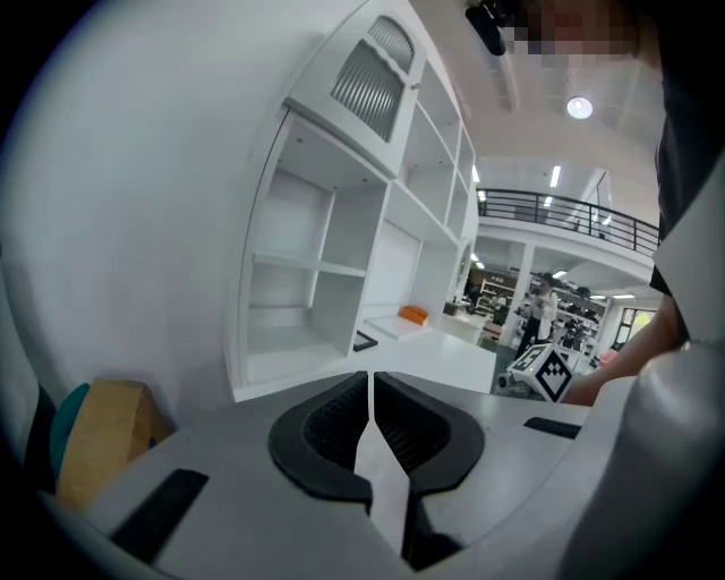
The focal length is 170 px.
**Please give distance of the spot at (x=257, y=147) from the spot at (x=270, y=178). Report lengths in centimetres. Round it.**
Approximately 5cm.

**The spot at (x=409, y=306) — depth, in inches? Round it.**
Approximately 41in.

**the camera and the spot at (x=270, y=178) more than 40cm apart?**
No.

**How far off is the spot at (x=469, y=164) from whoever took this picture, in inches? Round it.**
Approximately 32in.

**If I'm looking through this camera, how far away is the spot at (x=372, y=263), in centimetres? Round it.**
Approximately 42cm.

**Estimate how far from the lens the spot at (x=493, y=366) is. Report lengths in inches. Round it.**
Approximately 24in.

